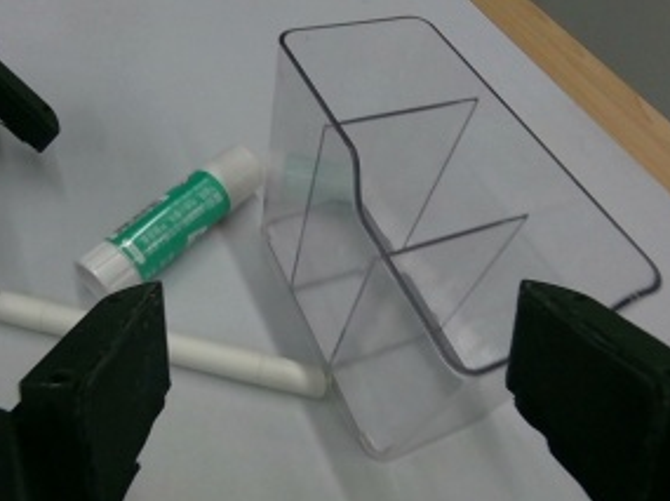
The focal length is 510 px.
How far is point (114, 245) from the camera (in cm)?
20.9
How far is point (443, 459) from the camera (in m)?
0.20
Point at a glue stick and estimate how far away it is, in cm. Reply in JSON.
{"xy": [149, 241], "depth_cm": 21.4}
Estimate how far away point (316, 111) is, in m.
0.16
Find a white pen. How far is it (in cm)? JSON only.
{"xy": [17, 309], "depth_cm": 20.5}
